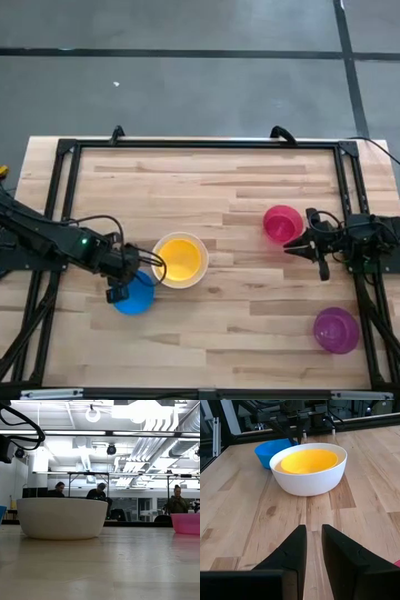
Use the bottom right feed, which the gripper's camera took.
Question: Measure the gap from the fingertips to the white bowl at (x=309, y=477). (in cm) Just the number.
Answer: 21

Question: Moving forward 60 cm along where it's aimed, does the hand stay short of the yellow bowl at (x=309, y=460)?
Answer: nope

